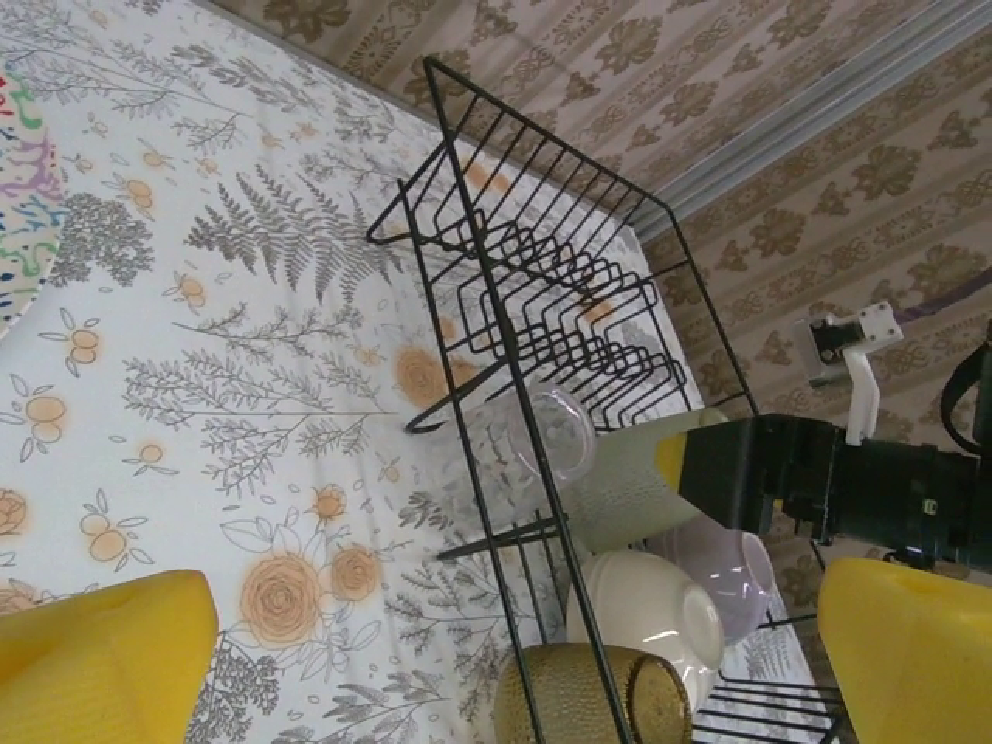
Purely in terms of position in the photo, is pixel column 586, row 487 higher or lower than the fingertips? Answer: higher
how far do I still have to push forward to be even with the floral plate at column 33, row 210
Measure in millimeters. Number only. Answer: 189
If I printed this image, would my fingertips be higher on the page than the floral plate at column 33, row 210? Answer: no
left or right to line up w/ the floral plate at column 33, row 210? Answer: left
